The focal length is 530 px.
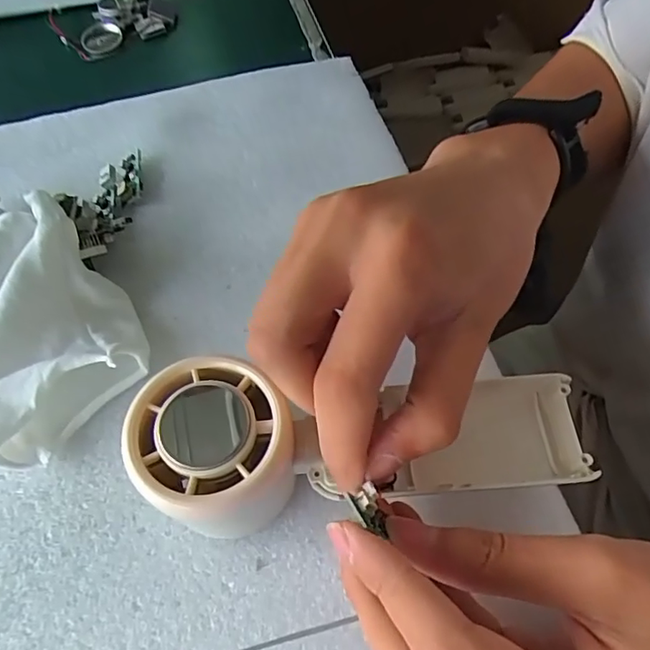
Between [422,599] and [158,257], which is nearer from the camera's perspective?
[422,599]

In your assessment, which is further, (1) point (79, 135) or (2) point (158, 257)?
(1) point (79, 135)

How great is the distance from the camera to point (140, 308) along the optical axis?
259mm

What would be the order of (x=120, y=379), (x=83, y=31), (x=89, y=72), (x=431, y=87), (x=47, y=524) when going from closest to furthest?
(x=47, y=524) → (x=120, y=379) → (x=89, y=72) → (x=83, y=31) → (x=431, y=87)

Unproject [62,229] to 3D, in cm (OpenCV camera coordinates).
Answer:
(-11.8, -4.3, 24.3)

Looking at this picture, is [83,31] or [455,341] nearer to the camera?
[455,341]

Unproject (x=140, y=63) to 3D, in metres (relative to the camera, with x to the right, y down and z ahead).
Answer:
(-0.142, -0.201, 0.421)

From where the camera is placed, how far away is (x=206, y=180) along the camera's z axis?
31.3 centimetres

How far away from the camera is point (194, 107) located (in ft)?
1.16

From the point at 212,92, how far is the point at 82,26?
0.19m

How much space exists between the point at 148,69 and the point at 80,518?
1.144ft

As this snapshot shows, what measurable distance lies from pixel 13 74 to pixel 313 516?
42.4cm

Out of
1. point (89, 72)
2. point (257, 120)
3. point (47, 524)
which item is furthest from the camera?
point (89, 72)

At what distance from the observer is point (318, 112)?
1.124 ft

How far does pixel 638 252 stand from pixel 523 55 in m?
0.79

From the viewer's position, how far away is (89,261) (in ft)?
0.88

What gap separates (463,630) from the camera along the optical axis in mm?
135

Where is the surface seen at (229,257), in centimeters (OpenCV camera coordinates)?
(-4.9, -3.4, 27.7)

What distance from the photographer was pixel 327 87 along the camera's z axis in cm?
35.7

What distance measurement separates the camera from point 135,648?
188mm

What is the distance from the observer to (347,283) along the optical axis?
0.16 metres

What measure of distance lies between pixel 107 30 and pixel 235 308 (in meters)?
0.33

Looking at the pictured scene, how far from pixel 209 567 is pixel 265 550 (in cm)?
2.2
